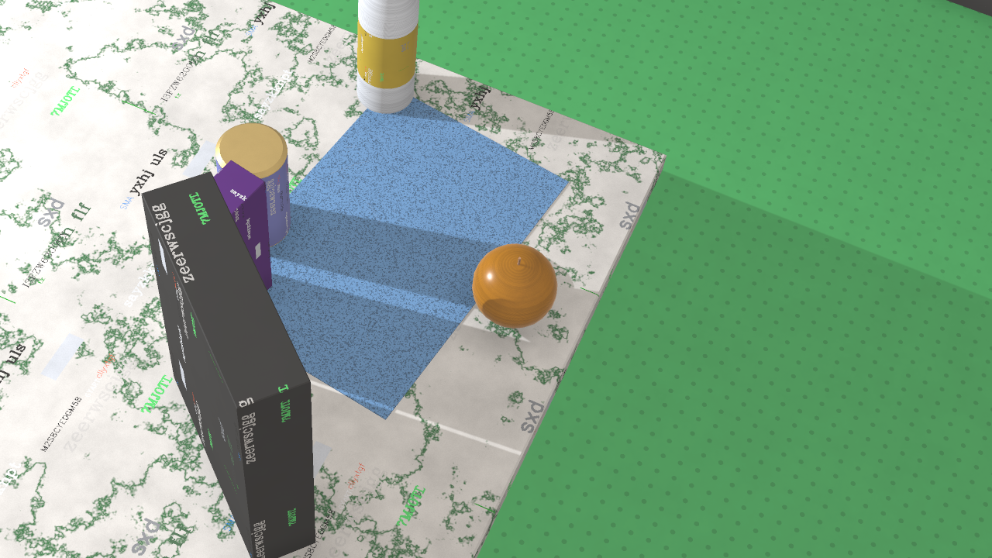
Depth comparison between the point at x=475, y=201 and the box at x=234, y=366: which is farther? The point at x=475, y=201 lies farther out.
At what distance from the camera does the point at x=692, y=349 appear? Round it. 8ft or so.
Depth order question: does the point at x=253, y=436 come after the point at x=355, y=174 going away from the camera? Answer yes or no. No.
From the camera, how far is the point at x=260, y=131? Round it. The point at x=260, y=131 sits about 5ft away.
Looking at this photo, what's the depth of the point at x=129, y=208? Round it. 5ft.
